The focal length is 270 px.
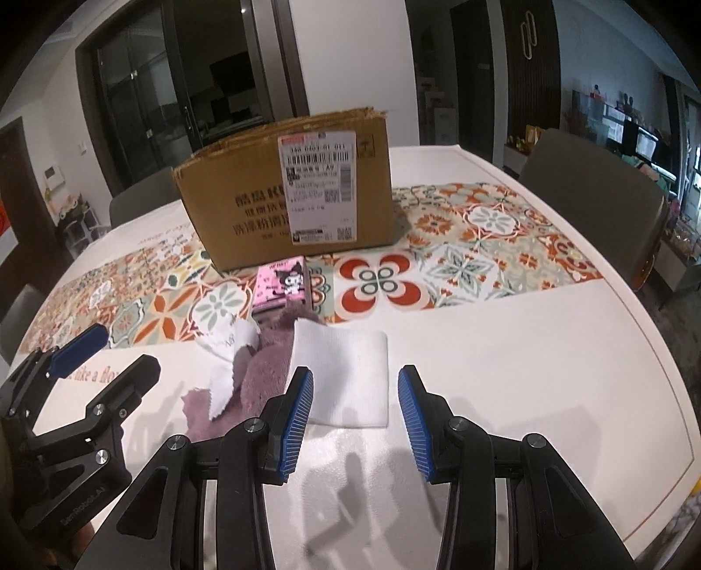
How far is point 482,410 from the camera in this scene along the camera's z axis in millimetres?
164

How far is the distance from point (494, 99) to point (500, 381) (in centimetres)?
288.0

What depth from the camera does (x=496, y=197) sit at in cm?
38.3

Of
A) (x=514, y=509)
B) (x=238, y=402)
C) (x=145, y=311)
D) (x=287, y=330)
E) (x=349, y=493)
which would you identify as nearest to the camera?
(x=514, y=509)

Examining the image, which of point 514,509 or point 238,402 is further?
point 238,402

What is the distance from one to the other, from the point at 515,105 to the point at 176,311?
2.75 m

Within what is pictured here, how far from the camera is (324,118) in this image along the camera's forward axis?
311 millimetres

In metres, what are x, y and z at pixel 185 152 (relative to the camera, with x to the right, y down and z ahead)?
(-1.416, -1.256, 1.689)

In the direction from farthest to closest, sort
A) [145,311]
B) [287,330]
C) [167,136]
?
[167,136]
[145,311]
[287,330]

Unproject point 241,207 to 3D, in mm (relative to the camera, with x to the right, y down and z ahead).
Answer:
(-120, -101, 257)

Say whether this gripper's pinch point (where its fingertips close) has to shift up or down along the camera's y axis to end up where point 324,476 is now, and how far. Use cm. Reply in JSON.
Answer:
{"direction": "down", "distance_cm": 7.6}

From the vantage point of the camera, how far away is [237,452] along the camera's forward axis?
0.203 ft

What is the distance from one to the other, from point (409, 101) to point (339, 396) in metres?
1.51

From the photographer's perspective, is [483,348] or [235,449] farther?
[483,348]

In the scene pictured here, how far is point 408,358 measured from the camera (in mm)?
204

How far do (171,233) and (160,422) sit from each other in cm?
45.2

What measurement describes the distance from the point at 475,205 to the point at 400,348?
28.1 cm

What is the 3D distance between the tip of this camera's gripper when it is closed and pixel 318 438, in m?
0.07

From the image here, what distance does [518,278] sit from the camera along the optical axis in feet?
0.81

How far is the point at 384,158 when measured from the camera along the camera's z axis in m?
0.23

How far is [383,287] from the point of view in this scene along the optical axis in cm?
26.3

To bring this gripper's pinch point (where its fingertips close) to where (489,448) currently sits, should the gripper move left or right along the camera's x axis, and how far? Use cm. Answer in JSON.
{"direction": "right", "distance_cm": 3.8}

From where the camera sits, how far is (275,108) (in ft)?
4.13

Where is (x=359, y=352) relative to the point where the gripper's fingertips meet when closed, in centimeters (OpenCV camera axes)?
(0.3, 0.4, 8.4)

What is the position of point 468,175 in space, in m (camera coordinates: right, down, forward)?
(0.225, -0.251, 0.461)

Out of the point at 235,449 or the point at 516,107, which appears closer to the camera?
the point at 235,449

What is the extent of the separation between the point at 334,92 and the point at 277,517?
1.55 metres
